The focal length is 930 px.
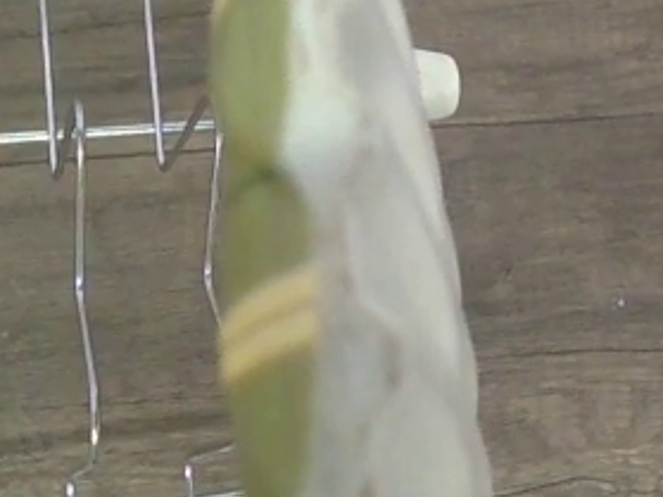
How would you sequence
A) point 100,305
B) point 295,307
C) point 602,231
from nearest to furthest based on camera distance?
point 295,307 → point 100,305 → point 602,231

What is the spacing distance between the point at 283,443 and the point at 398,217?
20mm

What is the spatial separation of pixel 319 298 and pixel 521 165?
0.263m

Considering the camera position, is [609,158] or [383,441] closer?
[383,441]

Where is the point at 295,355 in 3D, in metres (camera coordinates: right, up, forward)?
(-0.002, -0.007, 0.065)

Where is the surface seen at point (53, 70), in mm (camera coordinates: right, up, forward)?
(-88, 57, 309)

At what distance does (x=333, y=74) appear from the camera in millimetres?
70

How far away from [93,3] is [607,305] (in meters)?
0.199

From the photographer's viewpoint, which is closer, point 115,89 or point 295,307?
point 295,307

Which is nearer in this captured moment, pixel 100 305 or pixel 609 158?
pixel 100 305

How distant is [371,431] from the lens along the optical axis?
0.066 meters

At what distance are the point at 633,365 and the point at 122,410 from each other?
0.540 ft

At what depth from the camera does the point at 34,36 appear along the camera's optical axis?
1.020ft

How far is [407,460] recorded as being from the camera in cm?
6.8

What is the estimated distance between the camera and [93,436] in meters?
0.279

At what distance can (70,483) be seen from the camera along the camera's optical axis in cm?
27.5

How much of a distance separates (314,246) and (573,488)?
0.251 metres

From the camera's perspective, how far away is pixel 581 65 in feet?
1.083

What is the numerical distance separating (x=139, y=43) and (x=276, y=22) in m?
0.255

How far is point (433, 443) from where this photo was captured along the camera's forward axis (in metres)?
0.070

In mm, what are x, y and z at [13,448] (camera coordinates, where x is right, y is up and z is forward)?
(-91, -57, 279)

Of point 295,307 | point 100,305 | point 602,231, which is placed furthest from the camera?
point 602,231

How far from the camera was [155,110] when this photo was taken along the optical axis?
0.307 meters
